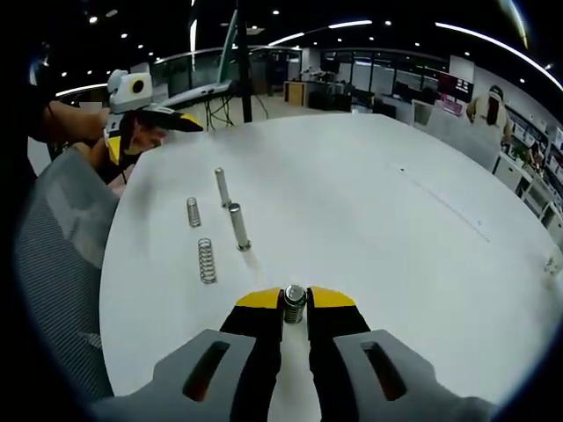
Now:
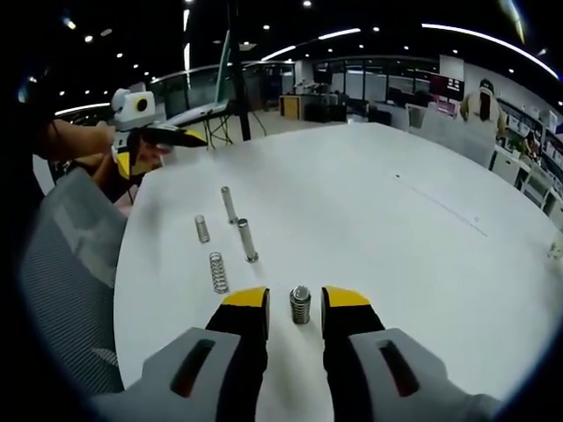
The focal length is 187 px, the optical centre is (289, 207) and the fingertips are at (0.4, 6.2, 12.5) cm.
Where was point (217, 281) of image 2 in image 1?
[204, 270]
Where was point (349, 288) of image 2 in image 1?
[335, 289]
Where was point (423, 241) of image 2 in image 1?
[425, 241]
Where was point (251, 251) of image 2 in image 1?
[243, 239]
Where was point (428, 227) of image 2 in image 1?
[431, 227]
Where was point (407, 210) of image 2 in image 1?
[410, 207]
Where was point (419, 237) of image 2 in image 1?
[421, 237]
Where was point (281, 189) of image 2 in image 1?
[280, 174]
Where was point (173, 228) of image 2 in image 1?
[164, 209]
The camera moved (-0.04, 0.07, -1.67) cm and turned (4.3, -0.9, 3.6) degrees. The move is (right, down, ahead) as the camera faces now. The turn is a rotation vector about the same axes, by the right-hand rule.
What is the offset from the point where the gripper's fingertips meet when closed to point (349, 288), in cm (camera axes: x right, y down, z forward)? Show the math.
Same point in image 1: (335, 289)
Lens distortion: too large to triangulate
Depth ≈ 17.7 cm
Right of the camera ≈ 6.4 cm
Down from the camera ≈ 8.6 cm
Offset = (right, down, depth) − fingertips = (6.4, 8.6, 17.7) − (0.4, 6.2, 12.5) = (6.0, 2.4, 5.2) cm
Would closing now pinch that exact spot? no
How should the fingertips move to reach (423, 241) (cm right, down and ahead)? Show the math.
Same point in image 1: (425, 241)
Lens distortion: noticeable, but triangulation still works here
Without the rotation = (425, 241) rotated by (-4.3, 0.9, -3.6) degrees = (434, 247)
Shift in x = 434 − 423 = 11 px
Pixels from centre = 434 − 289 = 145 px
Depth = (focal length × move right − pixels from centre × move ahead) / shift = (187 × (-0.04) − 145 × (-1.67)) / 11 = (-7.48 − (-242.15)) / 11 = 234.67 / 11 = 21.3 cm
Right of the camera ≈ 19.2 cm
Down from the camera ≈ 4.8 cm
Offset = (right, down, depth) − fingertips = (19.2, 4.8, 21.3) − (0.4, 6.2, 12.5) = (18.8, -1.4, 8.8) cm
Would closing now pinch that exact spot? no
